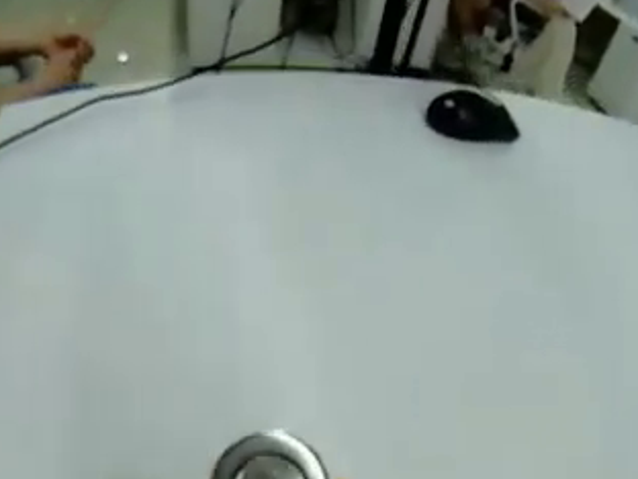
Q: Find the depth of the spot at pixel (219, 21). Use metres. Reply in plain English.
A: From the viewpoint of this photo, the spot at pixel (219, 21) is 1.976 m away.
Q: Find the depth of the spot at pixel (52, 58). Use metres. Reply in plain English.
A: From the viewpoint of this photo, the spot at pixel (52, 58) is 0.658 m away.
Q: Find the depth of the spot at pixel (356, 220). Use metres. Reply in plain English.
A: From the viewpoint of this photo, the spot at pixel (356, 220) is 0.308 m away.
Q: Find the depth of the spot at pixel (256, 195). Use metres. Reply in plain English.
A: From the viewpoint of this photo, the spot at pixel (256, 195) is 0.307 m away.
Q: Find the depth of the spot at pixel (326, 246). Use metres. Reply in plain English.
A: From the viewpoint of this photo, the spot at pixel (326, 246) is 0.286 m away.
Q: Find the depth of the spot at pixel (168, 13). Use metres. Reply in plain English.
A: From the viewpoint of this photo, the spot at pixel (168, 13) is 2.546 m away.
